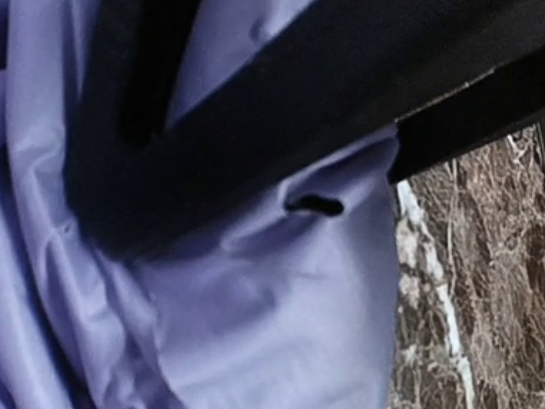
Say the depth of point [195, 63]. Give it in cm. ~6.1 cm
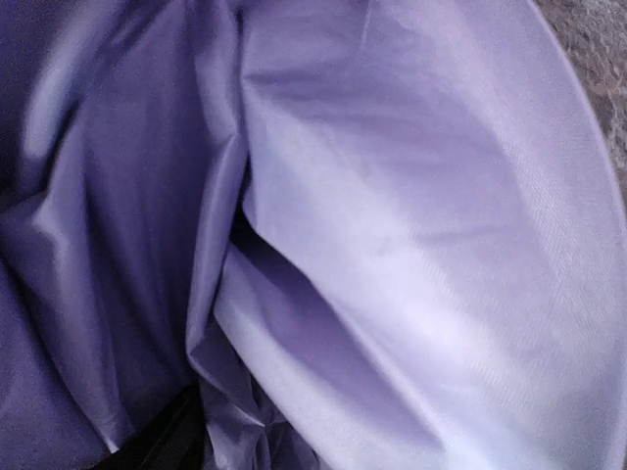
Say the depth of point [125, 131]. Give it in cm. ~8.2 cm
